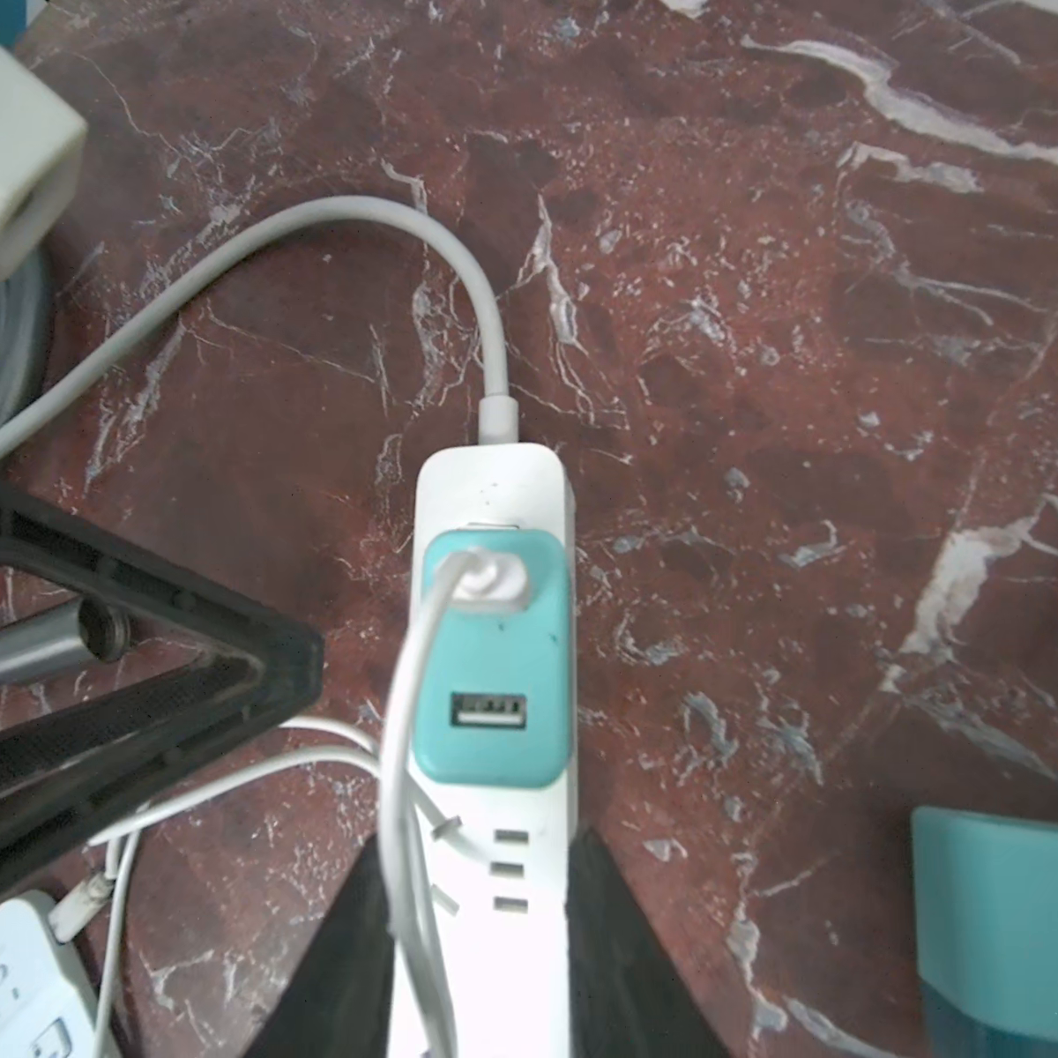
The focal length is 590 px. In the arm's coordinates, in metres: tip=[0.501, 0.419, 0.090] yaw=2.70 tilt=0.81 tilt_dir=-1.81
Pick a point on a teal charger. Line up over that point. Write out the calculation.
Teal charger: pixel (495, 733)
Going straight down, the gripper lands at: (519, 824)
Offset right in the image ≈ 0.004 m
Offset up in the image ≈ 0.017 m
Image right, in the arm's axes = (cos(yaw), sin(yaw)) = (cos(2.70), sin(2.70)) = (-0.904, 0.427)
Image up, in the arm's axes = (-sin(yaw), cos(yaw)) = (-0.427, -0.904)
Move = offset right * image right + offset up * image up = 0.004 * (-0.904, 0.427) + 0.017 * (-0.427, -0.904) = (-0.011, -0.014) m
Target = tip + move = (0.501, 0.419) + (-0.011, -0.014) = (0.490, 0.405) m
Distance to move = sqrt((-0.011)^2 + (-0.014)^2) = 0.018 m
Lined up before the move (within 0.02 m)? 0.018 < 0.02, so yes
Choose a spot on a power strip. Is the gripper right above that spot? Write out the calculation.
Power strip: pixel (8, 997)
Going straight down, the gripper lands at: (519, 824)
Offset right in the image ≈ -0.154 m
Offset up in the image ≈ -0.052 m
Image right, in the arm's axes = (cos(yaw), sin(yaw)) = (cos(2.70), sin(2.70)) = (-0.904, 0.427)
Image up, in the arm's axes = (-sin(yaw), cos(yaw)) = (-0.427, -0.904)
Move = offset right * image right + offset up * image up = -0.154 * (-0.904, 0.427) + (-0.052) * (-0.427, -0.904) = (0.161, -0.019) m
Target = tip + move = (0.501, 0.419) + (0.161, -0.019) = (0.662, 0.400) m
Distance to move = sqrt(0.161^2 + (-0.019)^2) = 0.162 m
Lined up (within 0.02 m)? 0.162 >= 0.02, so no
